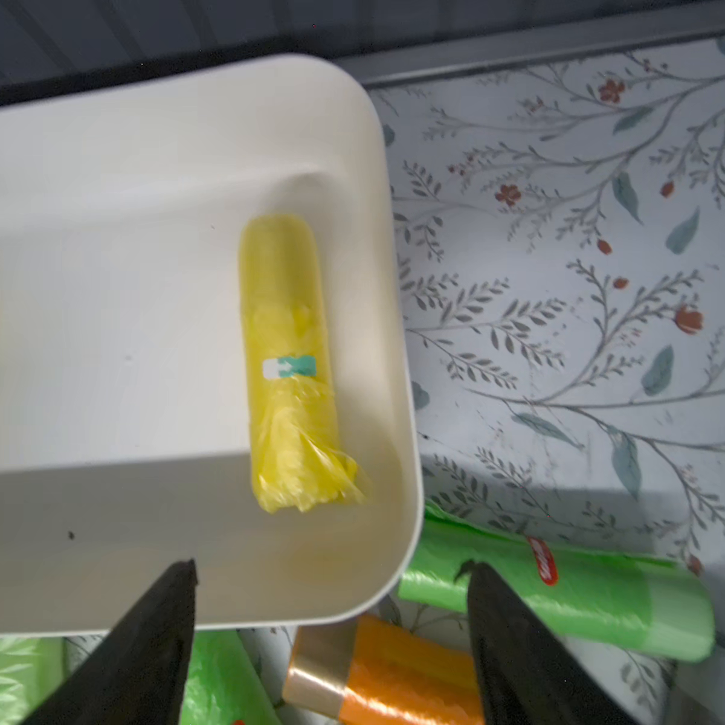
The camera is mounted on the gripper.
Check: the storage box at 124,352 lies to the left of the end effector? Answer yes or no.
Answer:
Yes.
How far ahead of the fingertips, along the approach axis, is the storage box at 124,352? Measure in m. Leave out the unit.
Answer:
0.183
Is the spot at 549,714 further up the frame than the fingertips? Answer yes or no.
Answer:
No.
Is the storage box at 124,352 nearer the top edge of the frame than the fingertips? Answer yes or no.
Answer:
Yes.
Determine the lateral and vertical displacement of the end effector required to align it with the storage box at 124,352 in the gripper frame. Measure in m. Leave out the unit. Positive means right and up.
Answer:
[-0.143, -0.033]
